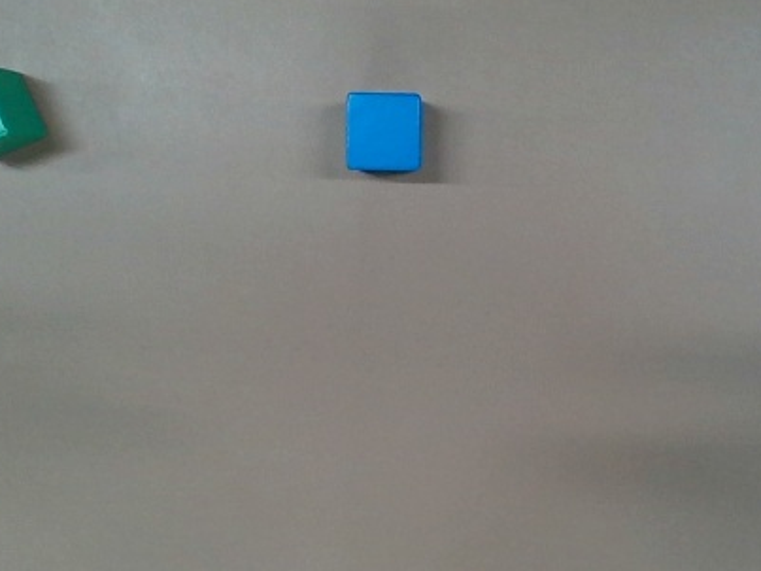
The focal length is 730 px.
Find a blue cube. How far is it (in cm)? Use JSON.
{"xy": [384, 123], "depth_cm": 47.6}
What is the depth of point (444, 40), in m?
0.515
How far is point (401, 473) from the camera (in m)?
0.587
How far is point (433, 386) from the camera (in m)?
0.570
